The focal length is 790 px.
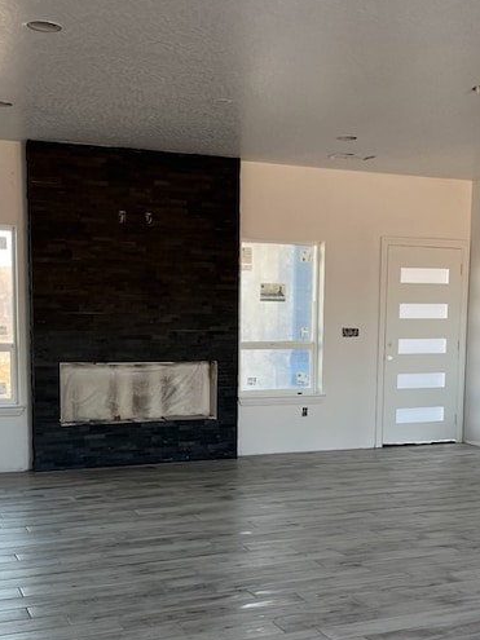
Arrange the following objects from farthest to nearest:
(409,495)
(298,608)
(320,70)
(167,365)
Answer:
(167,365), (409,495), (320,70), (298,608)

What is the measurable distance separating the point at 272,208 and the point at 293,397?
1.82m

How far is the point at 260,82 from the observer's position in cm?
491

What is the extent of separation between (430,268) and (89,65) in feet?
15.5

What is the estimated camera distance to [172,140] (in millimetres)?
6680

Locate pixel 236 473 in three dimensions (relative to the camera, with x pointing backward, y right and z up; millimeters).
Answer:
(-6698, -34, -1326)

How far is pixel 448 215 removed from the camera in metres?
8.35

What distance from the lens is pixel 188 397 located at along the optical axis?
23.9 ft

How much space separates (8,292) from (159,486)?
84.7 inches

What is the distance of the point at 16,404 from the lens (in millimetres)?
6778

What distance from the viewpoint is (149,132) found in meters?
6.39

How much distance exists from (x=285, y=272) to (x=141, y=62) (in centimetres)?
351

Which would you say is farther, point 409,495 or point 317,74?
point 409,495

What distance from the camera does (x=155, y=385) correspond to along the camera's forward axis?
7158 millimetres

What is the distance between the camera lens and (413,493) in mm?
6011

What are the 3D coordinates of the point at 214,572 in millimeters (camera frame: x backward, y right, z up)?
(-4112, -139, -1348)

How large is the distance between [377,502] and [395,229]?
3.33 meters

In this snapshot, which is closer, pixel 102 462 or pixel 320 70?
pixel 320 70

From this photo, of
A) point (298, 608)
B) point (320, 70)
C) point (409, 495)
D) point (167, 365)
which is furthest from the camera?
point (167, 365)

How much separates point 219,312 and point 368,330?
5.32 ft

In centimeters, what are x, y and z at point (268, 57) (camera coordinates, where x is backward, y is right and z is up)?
(-444, 15, 141)

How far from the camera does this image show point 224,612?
355 cm

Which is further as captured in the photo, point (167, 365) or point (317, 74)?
point (167, 365)
